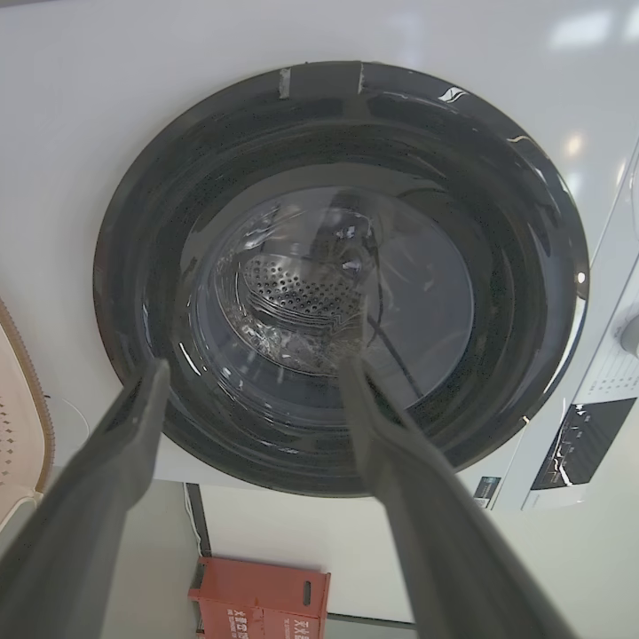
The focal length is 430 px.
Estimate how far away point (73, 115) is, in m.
0.399
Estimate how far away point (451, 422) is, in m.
0.497
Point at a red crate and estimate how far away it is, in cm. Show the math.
Pixel: (262, 603)
Edge pixels: (189, 597), (327, 597)
Span in pixels = 327 - 189 = 138 px
Physical span ≈ 46.7 cm
Distance from the camera = focal length * physical span / span in pixels = 430 * 46.7 / 138 = 145.5 cm
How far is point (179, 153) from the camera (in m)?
0.393
